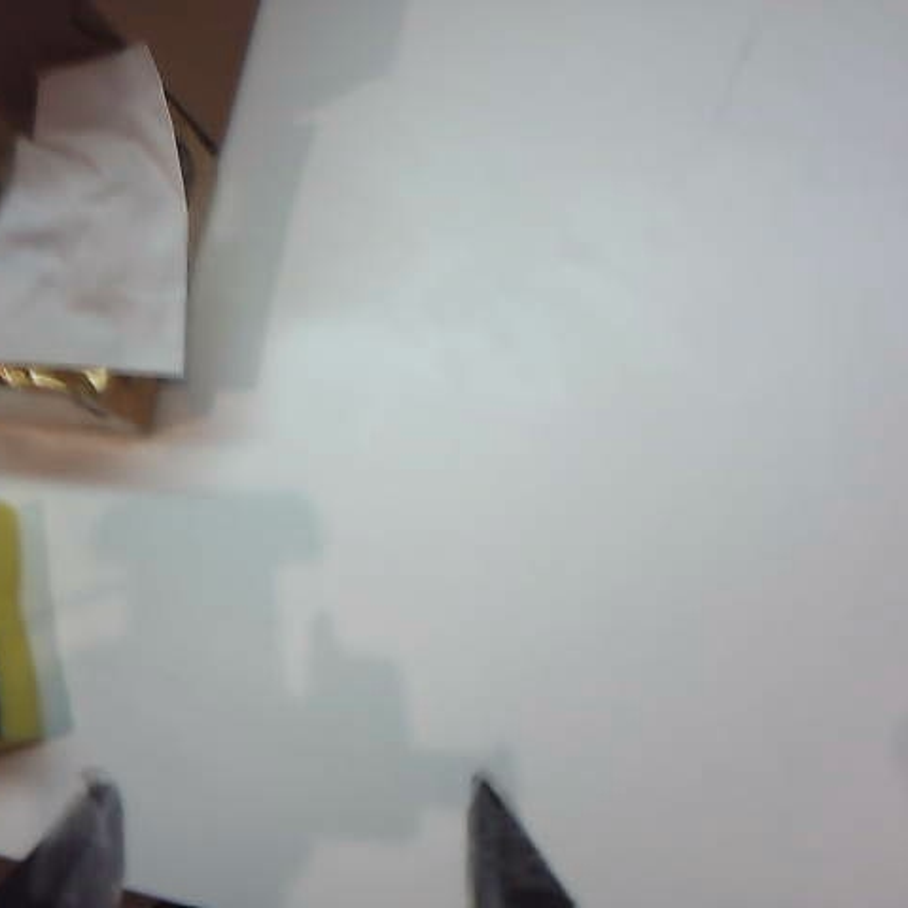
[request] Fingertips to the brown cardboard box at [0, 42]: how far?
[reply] roughly 0.357 meters
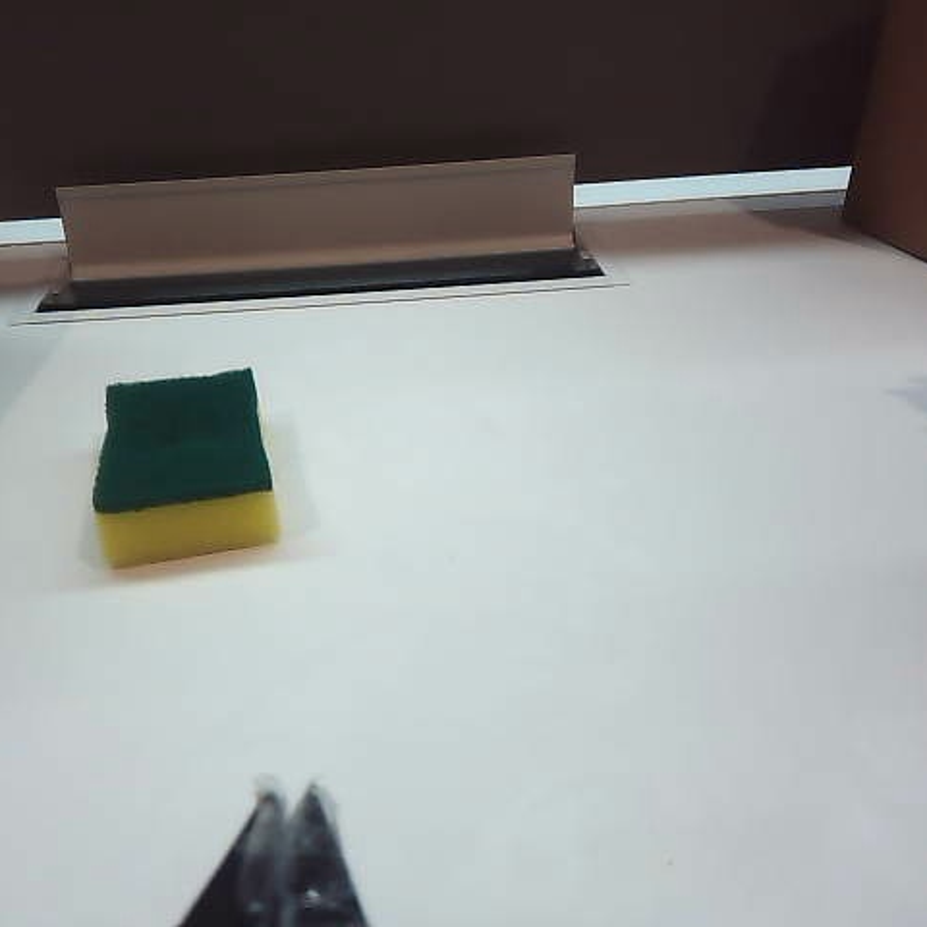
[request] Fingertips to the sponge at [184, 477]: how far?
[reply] roughly 0.267 meters
